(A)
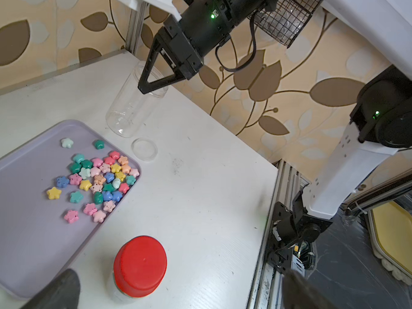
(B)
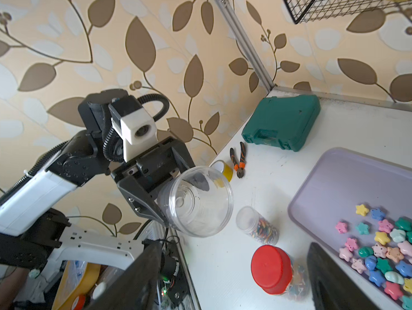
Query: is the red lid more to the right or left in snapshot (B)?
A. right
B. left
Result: A
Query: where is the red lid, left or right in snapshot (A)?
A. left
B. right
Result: A
